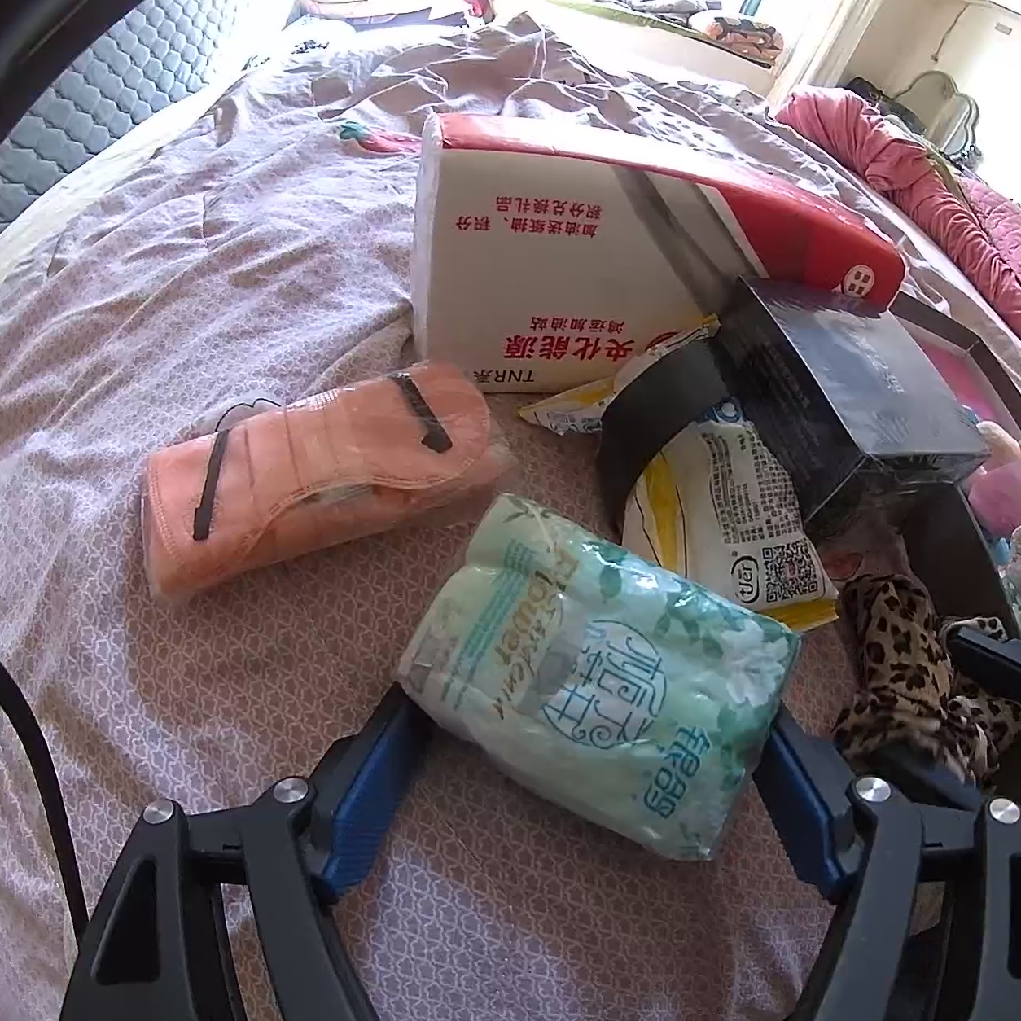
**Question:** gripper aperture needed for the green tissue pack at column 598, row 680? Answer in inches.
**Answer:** 2.0 in

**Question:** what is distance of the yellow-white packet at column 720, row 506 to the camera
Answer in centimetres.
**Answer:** 12.5 cm

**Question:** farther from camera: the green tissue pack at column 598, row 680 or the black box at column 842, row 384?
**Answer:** the black box

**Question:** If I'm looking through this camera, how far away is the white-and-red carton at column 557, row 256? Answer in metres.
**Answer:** 0.119 m

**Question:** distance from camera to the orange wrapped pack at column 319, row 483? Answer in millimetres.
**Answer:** 101 mm

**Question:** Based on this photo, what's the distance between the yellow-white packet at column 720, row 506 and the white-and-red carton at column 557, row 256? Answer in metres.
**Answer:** 0.081 m

